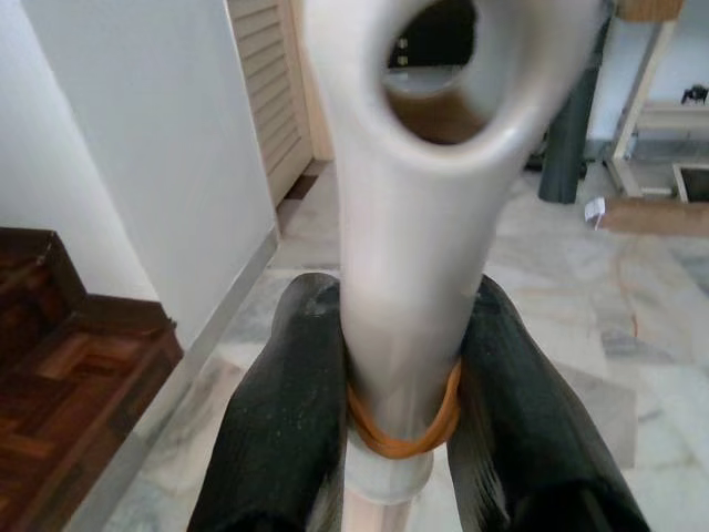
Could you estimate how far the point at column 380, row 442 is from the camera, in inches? Roughly 3.1 in from the viewpoint.
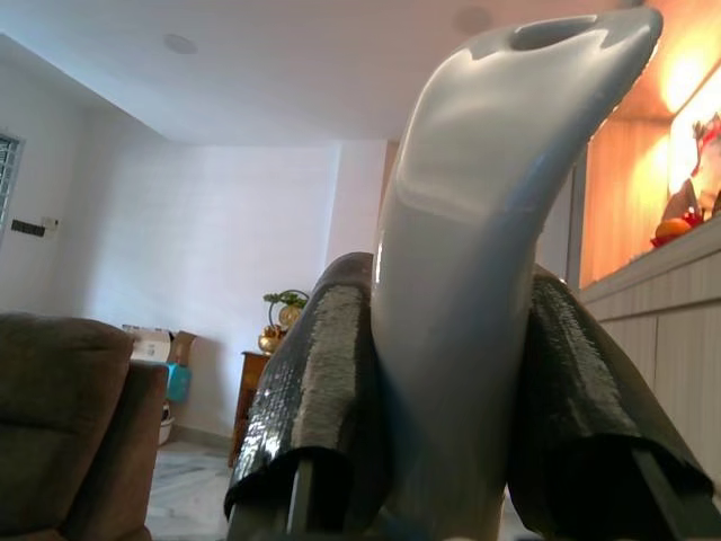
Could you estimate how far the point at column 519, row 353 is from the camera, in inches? Roughly 2.4 in from the viewpoint.
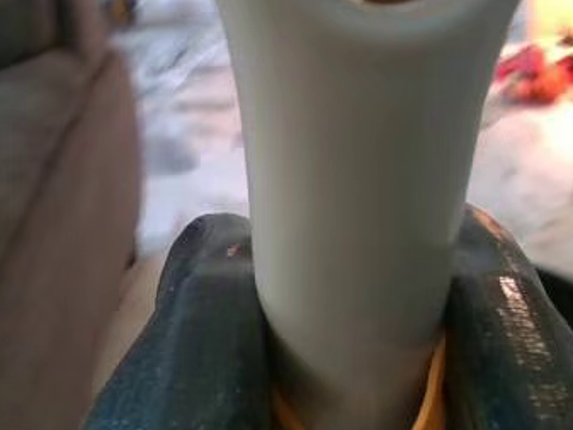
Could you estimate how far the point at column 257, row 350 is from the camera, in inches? Roughly 2.5 in from the viewpoint.
